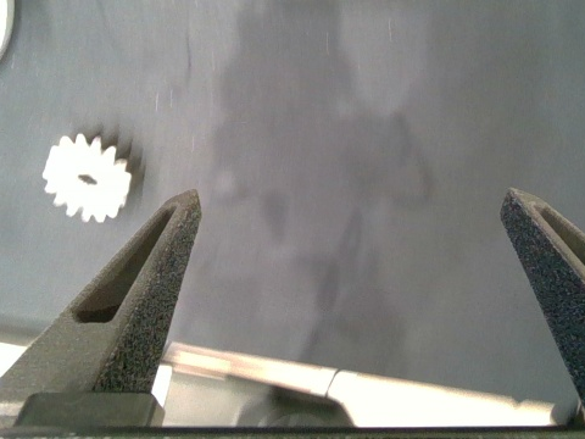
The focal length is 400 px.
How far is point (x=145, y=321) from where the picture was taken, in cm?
8.7 centimetres
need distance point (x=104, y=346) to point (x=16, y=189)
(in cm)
27.3 centimetres
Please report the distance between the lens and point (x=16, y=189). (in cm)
29.0 centimetres
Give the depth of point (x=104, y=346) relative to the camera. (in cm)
7.3 centimetres
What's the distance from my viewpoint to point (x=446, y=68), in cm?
24.8 centimetres
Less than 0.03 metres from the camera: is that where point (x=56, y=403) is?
nope
